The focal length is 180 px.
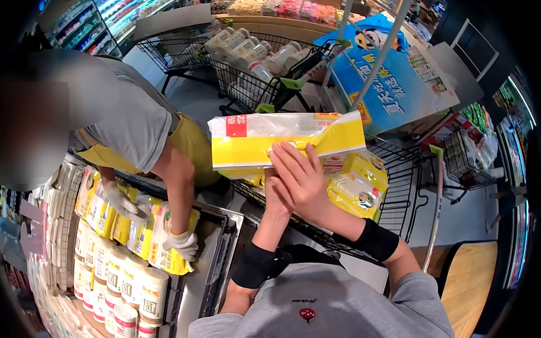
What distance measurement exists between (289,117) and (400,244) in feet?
1.065

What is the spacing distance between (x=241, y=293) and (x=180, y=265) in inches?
12.95

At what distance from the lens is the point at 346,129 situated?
0.841 feet

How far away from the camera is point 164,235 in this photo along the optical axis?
0.549 m

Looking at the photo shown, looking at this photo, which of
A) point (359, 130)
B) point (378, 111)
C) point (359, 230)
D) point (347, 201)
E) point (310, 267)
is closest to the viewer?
point (359, 130)

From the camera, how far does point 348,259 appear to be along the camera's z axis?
1.168 metres

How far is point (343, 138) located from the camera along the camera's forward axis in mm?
264

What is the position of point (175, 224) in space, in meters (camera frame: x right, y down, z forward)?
(-0.257, 0.150, 0.431)

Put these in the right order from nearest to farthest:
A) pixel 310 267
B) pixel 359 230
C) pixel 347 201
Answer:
1. pixel 359 230
2. pixel 310 267
3. pixel 347 201

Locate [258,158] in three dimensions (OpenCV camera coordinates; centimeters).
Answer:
(-1.8, -1.7, 28.4)

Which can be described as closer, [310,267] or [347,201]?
[310,267]

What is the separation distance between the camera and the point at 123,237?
528 millimetres

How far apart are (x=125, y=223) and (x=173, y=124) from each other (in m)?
0.475

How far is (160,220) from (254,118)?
1.774 ft

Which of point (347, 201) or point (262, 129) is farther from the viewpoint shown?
point (347, 201)

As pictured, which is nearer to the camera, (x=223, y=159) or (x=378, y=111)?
(x=223, y=159)

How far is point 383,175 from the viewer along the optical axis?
29.89 inches

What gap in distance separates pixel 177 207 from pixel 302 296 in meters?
0.333

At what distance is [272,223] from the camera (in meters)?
0.335

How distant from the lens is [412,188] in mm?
592

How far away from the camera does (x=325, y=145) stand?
27.2 centimetres

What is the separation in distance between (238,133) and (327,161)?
0.525 feet

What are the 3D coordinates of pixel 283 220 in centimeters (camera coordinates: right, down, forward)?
(2.5, 9.8, 34.1)
